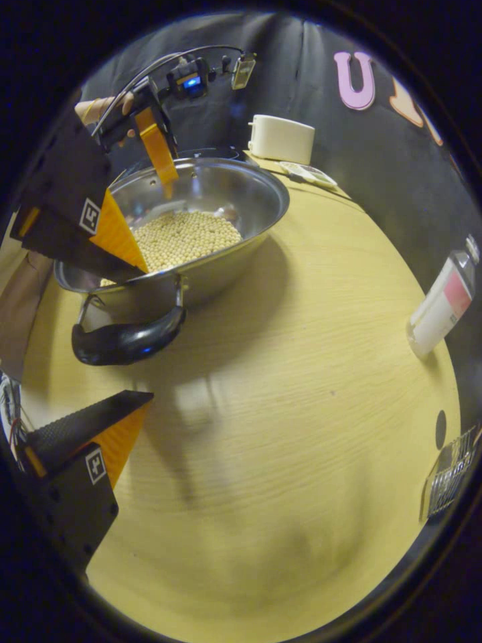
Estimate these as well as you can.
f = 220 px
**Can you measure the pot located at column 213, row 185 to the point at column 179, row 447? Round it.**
About 33 cm

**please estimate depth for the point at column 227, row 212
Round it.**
About 28 cm

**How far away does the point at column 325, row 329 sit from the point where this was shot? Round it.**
About 19 cm

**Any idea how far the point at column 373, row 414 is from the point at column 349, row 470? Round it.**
About 6 cm

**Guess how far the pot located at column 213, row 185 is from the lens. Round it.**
About 28 cm

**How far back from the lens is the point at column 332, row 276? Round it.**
About 24 cm

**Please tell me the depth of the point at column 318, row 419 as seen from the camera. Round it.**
About 14 cm

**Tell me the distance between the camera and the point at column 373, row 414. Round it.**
About 14 cm

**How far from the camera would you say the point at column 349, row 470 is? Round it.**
About 12 cm

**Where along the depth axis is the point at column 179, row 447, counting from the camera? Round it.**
About 13 cm

